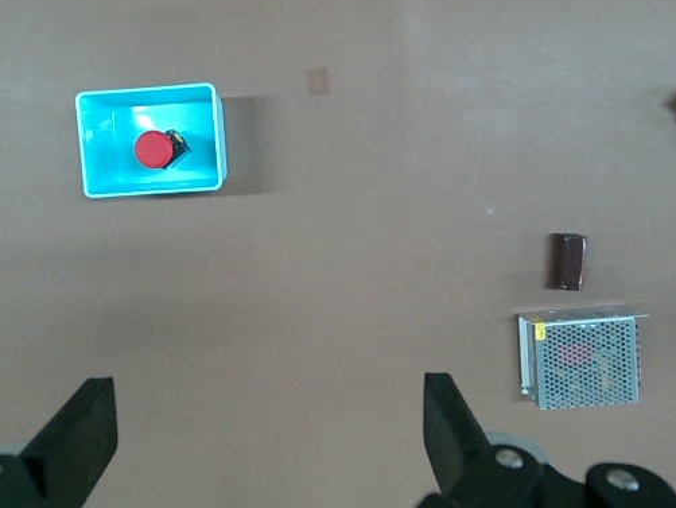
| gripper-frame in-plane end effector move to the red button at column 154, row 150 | Left 0.142 m / up 0.071 m. |
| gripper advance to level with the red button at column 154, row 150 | 0.366 m. |
